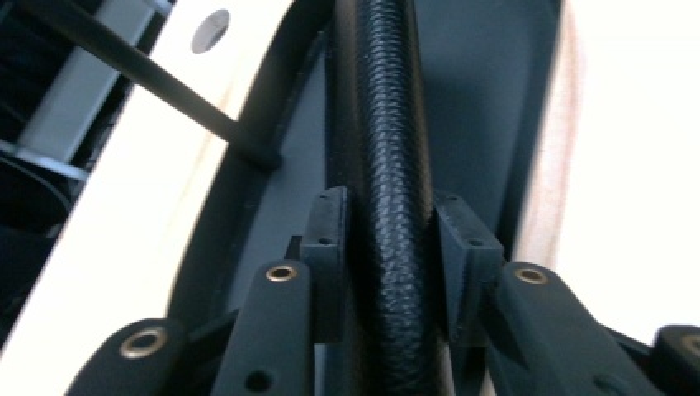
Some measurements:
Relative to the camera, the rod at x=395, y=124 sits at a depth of 0.104 m.
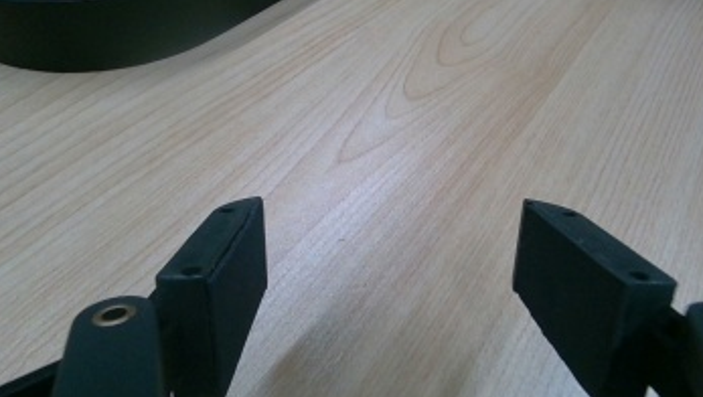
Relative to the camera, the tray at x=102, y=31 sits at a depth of 0.175 m.
